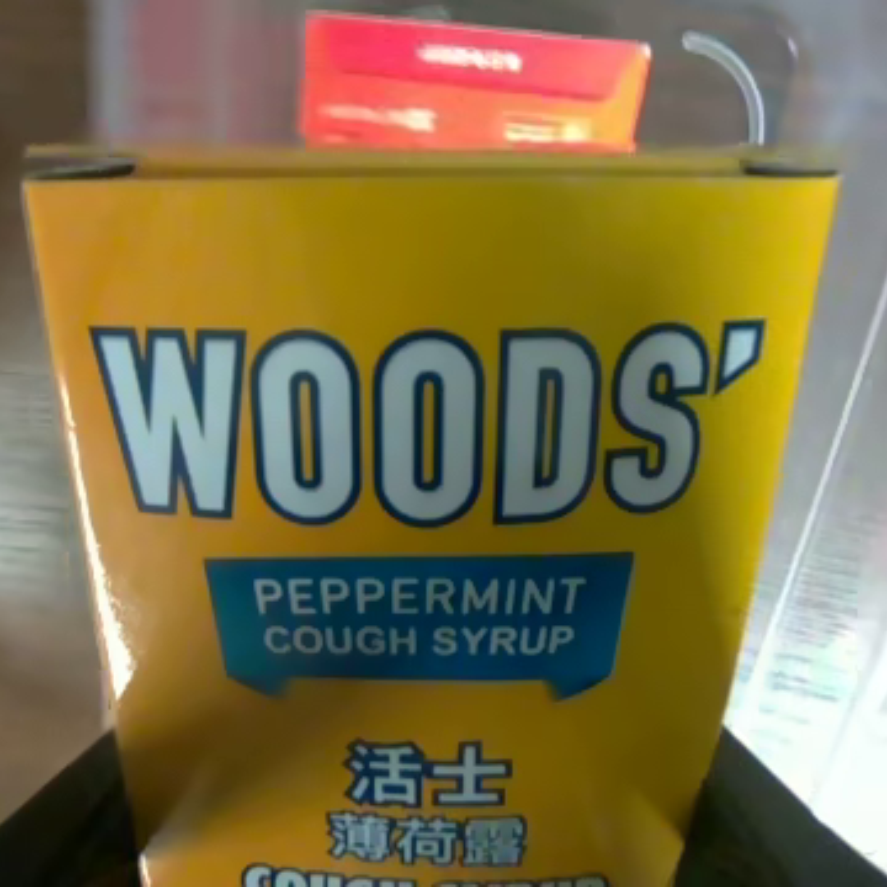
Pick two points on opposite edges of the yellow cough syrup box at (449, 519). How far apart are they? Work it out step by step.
Actual size ≈ 5.5 cm
Endpoints: (80, 519), (765, 519)
Apparent size = 765 − 80 = 685 px
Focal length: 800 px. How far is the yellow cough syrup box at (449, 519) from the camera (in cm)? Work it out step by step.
Distance = focal length × actual size / apparent size = 800 × 5.5 / 685 = 6.4 cm
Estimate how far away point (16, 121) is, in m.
0.220
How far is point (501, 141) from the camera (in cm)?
15.9
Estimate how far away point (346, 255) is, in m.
0.055
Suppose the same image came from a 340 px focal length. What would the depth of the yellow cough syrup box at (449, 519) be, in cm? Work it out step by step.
Distance = focal length × actual size / apparent size = 340 × 5.5 / 685 = 2.7 cm
